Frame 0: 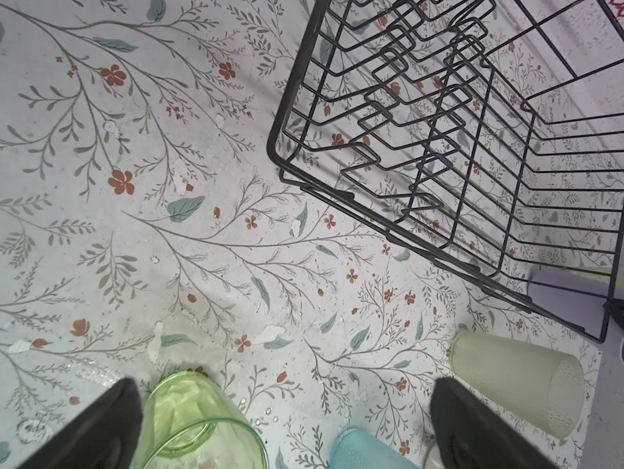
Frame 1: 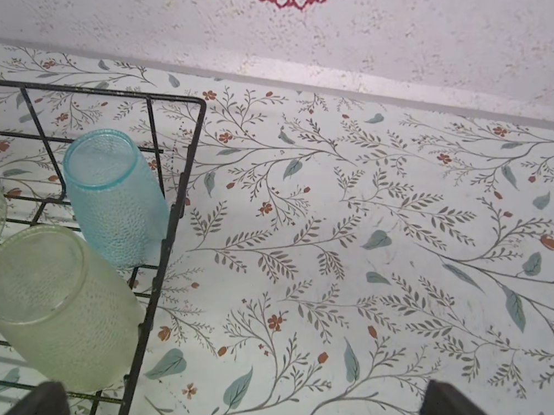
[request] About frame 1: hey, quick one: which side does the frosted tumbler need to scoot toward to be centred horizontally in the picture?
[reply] right
